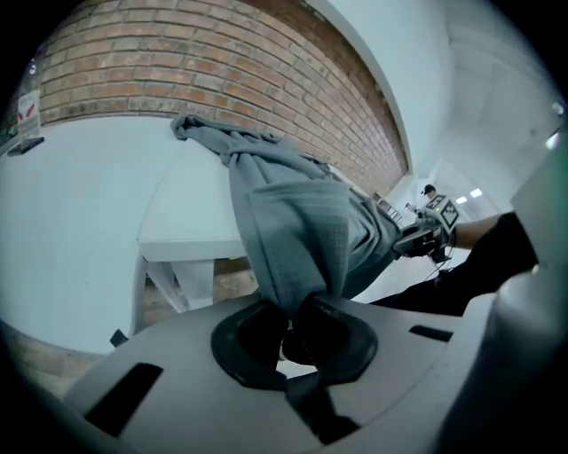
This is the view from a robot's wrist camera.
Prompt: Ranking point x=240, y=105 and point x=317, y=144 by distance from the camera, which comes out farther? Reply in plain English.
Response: Point x=317, y=144 is further.

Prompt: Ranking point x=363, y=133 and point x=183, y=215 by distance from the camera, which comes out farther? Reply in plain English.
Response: Point x=363, y=133 is further.

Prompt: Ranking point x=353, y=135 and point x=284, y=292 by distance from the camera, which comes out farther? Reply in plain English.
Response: Point x=353, y=135 is further.

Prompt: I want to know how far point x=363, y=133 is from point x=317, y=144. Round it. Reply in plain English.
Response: About 47 centimetres, straight-line.

